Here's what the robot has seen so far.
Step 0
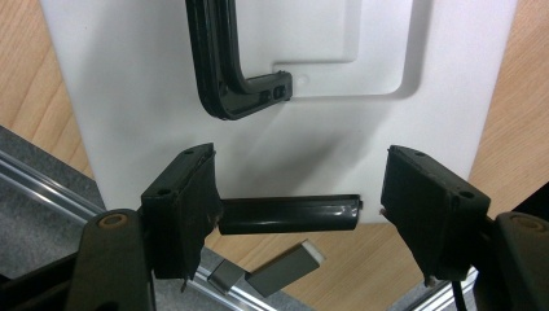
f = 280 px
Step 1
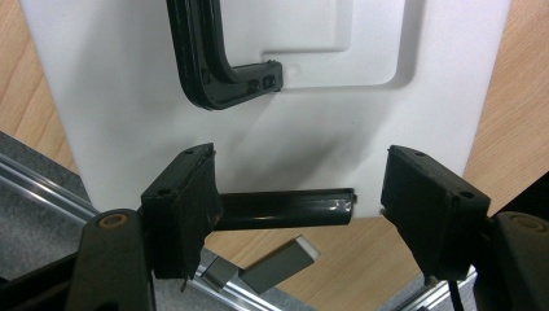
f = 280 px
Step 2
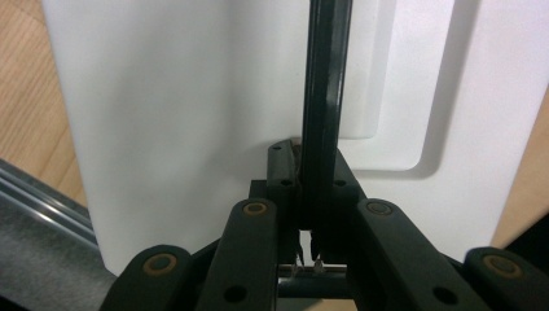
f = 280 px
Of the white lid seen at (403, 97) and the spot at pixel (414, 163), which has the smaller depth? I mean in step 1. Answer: The spot at pixel (414, 163)
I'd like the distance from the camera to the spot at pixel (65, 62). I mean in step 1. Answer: 4.1 inches
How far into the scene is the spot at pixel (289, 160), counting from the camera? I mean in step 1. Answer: 4.8 inches
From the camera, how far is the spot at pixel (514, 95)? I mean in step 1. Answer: 5.5 inches
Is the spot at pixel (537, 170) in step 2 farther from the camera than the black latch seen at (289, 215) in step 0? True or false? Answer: True
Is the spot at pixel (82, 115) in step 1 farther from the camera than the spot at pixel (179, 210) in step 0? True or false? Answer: True
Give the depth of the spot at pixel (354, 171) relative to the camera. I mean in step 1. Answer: 4.9 inches
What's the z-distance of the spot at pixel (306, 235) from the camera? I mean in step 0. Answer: 6.7 inches
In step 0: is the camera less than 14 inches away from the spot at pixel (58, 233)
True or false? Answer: False
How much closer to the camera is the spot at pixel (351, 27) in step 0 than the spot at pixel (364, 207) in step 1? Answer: 0.9 inches
